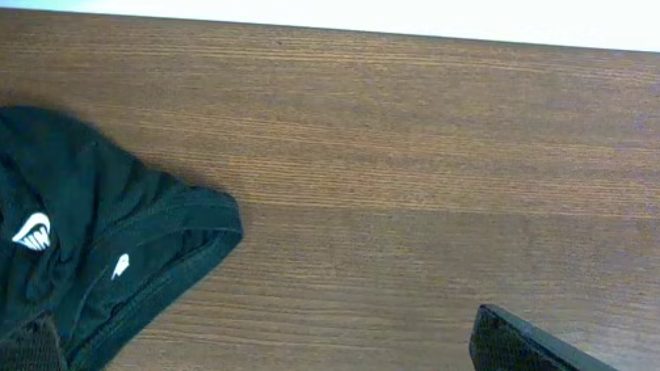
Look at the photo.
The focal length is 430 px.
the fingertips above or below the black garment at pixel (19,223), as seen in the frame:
below
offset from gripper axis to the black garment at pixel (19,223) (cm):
16.8 to the left / 8.0 down
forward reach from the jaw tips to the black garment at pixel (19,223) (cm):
17.1
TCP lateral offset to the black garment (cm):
16.8 to the left
